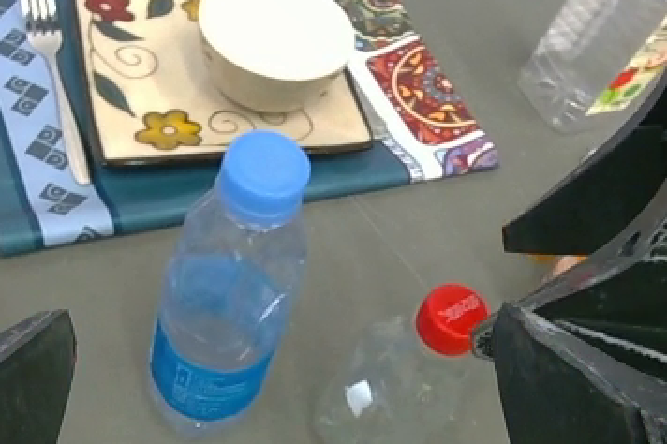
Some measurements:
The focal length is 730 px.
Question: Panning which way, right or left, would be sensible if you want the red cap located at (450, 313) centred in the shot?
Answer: right

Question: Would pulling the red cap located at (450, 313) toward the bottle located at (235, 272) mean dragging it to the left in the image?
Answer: yes

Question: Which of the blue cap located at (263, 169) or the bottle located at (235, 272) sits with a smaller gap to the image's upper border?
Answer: the blue cap

